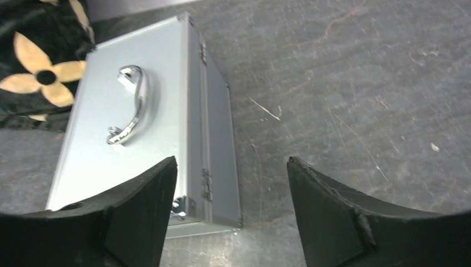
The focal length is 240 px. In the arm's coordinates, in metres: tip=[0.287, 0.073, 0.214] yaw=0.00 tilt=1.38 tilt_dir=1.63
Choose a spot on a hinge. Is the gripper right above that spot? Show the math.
Hinge: at (206, 182)
Where the gripper would land: (279, 213)
Offset right in the image ≈ -0.053 m
Offset up in the image ≈ 0.015 m
Image right, in the arm's axes = (cos(yaw), sin(yaw)) = (cos(0.00), sin(0.00)) = (1.000, 0.000)
Image up, in the arm's axes = (-sin(yaw), cos(yaw)) = (0.000, 1.000)
Move = offset right × image right + offset up × image up = -0.053 × (1.000, 0.000) + 0.015 × (0.000, 1.000) = (-0.053, 0.015) m
New position = tip + move = (0.287, 0.073) + (-0.053, 0.015) = (0.234, 0.088) m
Distance to move = √((-0.053)² + 0.015²) = 0.055 m
Lined up (within 0.02 m)? 0.055 ≥ 0.02, so no
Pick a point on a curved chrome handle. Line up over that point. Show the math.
Curved chrome handle: at (131, 76)
Where the gripper would land: (279, 213)
Offset right in the image ≈ -0.132 m
Offset up in the image ≈ 0.133 m
Image right, in the arm's axes = (cos(yaw), sin(yaw)) = (cos(0.00), sin(0.00)) = (1.000, 0.000)
Image up, in the arm's axes = (-sin(yaw), cos(yaw)) = (0.000, 1.000)
Move = offset right × image right + offset up × image up = -0.132 × (1.000, 0.000) + 0.133 × (0.000, 1.000) = (-0.132, 0.133) m
New position = tip + move = (0.287, 0.073) + (-0.132, 0.133) = (0.155, 0.206) m
Distance to move = √((-0.132)² + 0.133²) = 0.187 m
Lined up already (within 0.02 m)? 0.187 ≥ 0.02, so no
